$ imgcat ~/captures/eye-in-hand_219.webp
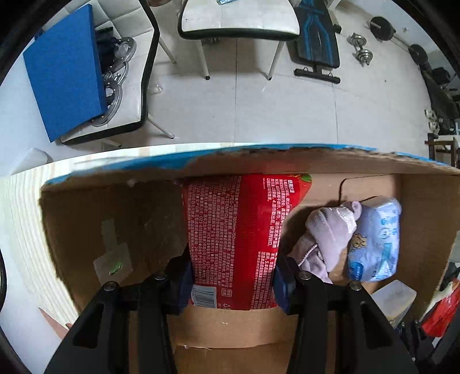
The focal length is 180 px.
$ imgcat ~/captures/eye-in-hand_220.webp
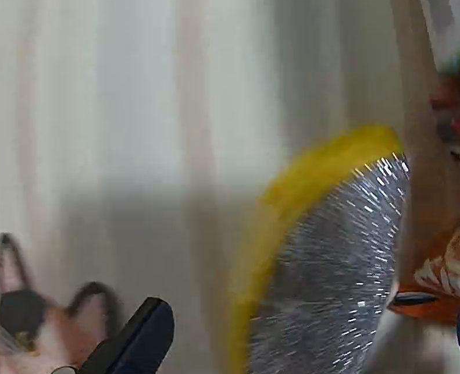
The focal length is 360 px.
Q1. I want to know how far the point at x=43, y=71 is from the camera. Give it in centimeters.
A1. 16.0

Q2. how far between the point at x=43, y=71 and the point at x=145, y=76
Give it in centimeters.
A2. 6.4

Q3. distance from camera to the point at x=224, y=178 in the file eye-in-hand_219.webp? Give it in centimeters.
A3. 9.3

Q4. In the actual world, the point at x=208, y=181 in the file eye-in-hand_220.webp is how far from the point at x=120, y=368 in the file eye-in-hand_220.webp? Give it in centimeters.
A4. 8.1

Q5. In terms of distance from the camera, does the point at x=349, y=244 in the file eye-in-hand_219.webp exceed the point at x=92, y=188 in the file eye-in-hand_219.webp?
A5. Yes.

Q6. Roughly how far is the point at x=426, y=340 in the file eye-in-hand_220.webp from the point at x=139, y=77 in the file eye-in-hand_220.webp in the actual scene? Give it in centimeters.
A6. 16.7

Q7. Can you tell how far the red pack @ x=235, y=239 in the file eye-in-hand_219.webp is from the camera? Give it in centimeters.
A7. 8.7

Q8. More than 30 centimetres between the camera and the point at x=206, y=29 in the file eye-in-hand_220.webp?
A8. No.

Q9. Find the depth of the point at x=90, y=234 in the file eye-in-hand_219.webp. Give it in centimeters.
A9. 8.8

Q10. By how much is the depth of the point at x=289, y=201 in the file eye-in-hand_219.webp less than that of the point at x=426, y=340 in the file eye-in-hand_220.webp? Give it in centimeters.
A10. 4.2

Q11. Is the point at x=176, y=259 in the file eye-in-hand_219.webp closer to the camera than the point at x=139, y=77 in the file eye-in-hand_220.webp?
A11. Yes.

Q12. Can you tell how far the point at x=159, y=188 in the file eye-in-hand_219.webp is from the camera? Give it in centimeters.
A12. 15.5

